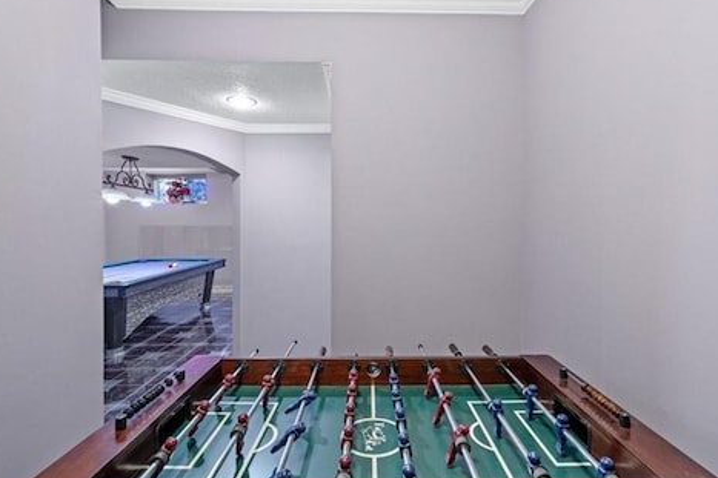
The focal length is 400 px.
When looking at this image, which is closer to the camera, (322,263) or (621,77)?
(621,77)

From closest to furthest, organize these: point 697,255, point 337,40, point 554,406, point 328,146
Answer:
point 697,255 → point 554,406 → point 337,40 → point 328,146

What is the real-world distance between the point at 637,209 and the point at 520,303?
3.73 feet

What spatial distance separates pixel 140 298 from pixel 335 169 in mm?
3248

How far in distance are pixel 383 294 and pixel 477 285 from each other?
0.55 metres

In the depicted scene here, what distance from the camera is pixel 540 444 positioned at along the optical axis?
1.16m

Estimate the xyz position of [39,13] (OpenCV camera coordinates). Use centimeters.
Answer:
(-115, -82, 142)

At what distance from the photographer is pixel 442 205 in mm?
2339

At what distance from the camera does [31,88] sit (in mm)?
1399

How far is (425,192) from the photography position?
91.8 inches

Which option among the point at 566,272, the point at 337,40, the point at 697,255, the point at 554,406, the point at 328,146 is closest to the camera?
the point at 697,255

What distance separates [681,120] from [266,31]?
2.04m

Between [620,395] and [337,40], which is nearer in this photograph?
[620,395]

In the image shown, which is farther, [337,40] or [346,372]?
[337,40]

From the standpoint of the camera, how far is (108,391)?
3763mm

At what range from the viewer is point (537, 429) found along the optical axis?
4.06 feet

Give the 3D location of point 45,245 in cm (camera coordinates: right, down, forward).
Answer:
(-112, 2, 148)

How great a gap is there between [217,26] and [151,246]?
790 centimetres

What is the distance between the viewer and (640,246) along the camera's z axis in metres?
1.32

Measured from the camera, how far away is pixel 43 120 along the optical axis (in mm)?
1457

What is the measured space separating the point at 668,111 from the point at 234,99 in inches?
116

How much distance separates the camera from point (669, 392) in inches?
48.2

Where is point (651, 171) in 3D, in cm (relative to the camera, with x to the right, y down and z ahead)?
(94, -22, 125)
